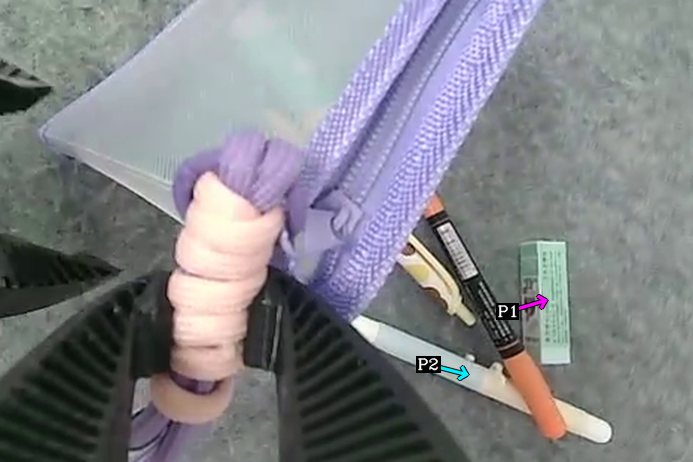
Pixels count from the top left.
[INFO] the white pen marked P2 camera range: 32.1 cm
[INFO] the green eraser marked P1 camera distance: 32.6 cm
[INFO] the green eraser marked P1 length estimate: 5.9 cm
